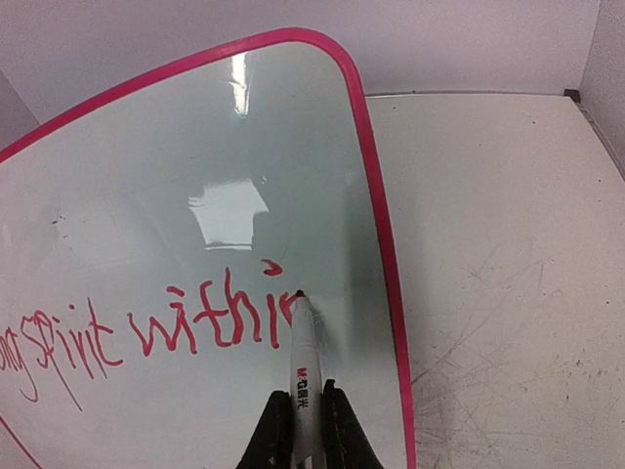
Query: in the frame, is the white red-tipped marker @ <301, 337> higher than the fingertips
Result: yes
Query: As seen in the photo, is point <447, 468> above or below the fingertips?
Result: below
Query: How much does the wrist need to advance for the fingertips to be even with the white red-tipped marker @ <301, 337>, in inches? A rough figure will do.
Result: 1
